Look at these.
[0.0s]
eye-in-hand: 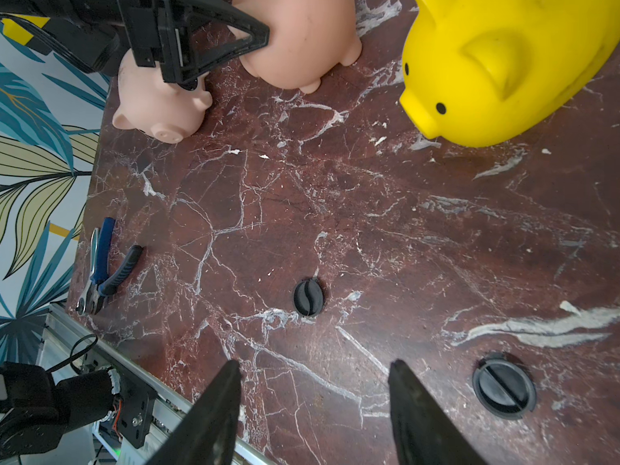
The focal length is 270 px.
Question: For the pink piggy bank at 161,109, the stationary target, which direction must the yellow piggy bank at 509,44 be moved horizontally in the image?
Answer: left

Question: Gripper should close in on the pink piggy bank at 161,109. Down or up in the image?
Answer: up

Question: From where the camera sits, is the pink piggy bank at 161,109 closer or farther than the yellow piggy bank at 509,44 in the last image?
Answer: farther

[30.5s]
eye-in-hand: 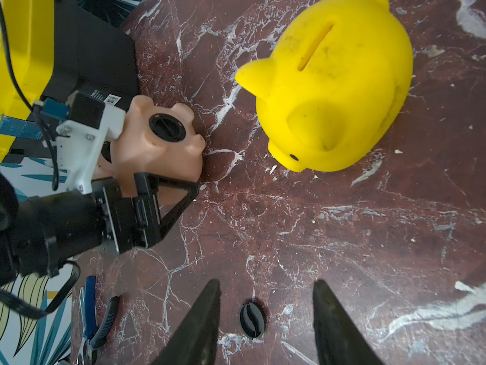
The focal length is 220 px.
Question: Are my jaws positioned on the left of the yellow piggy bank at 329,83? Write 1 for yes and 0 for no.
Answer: 1

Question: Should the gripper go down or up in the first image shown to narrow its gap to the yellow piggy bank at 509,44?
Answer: up

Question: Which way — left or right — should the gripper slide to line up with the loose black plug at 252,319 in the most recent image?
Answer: left

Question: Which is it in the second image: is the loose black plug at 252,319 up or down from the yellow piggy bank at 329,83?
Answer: down

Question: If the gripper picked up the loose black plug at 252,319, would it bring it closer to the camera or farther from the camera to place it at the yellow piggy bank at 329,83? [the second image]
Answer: closer

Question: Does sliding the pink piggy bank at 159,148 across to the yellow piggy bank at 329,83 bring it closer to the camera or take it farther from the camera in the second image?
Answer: closer

